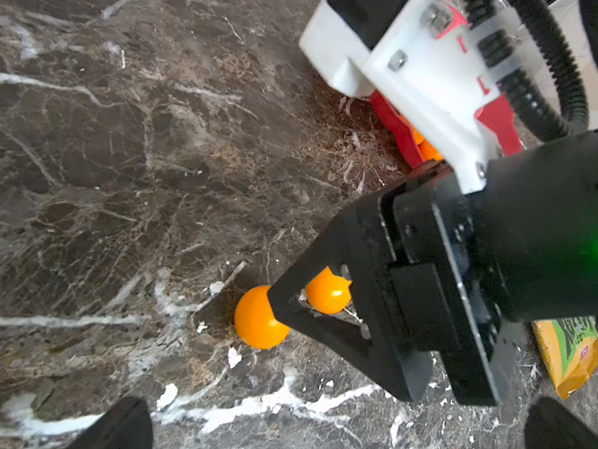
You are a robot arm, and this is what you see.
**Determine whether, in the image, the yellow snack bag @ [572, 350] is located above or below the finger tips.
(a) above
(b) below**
a

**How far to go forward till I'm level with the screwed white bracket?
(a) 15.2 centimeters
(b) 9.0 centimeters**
b

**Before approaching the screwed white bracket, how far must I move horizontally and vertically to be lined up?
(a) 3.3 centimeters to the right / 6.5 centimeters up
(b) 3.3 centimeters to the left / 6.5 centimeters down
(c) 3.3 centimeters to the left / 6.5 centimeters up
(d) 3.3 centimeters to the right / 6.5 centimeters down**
a

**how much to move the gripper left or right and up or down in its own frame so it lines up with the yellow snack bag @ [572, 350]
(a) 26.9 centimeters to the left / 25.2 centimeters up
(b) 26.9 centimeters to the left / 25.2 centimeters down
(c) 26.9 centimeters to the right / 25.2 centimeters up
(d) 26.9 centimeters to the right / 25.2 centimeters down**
d

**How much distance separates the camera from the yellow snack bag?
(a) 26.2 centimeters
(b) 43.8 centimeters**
b

